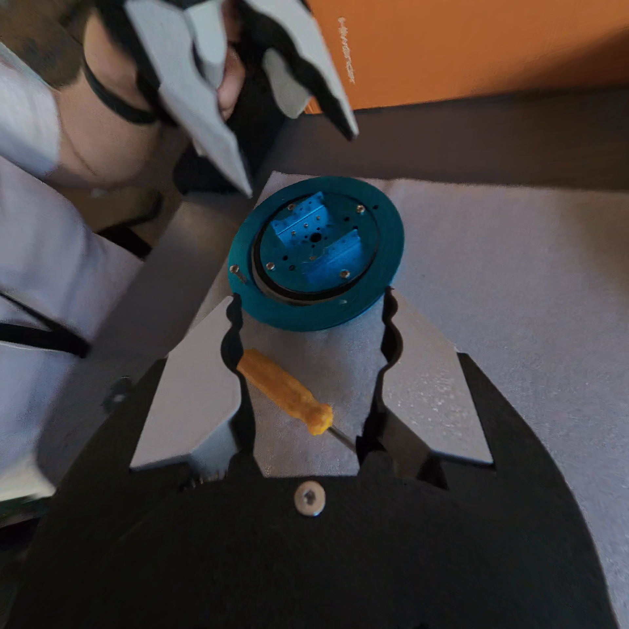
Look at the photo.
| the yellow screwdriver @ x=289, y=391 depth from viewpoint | 15.1 cm |
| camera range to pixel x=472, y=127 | 19.8 cm |
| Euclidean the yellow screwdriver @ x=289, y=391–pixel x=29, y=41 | 270.1 cm |
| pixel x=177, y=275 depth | 24.5 cm |
